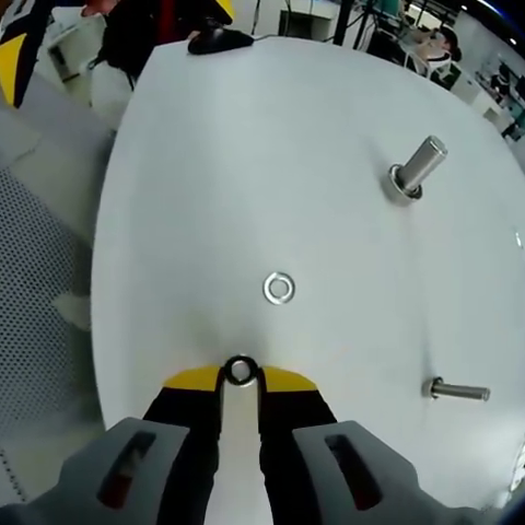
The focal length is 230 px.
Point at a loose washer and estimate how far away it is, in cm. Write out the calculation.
Location: (279, 287)
Edges: (278, 271), (278, 304)
Apparent size = 304 − 271 = 33 px
True size ≈ 1.9 cm
Depth = focal length × true size / apparent size = 230 × 1.9 / 33 = 13.2 cm
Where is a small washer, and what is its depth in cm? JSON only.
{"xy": [242, 371], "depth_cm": 11.9}
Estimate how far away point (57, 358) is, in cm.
11.9
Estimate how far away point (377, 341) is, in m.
0.121
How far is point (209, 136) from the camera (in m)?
0.172
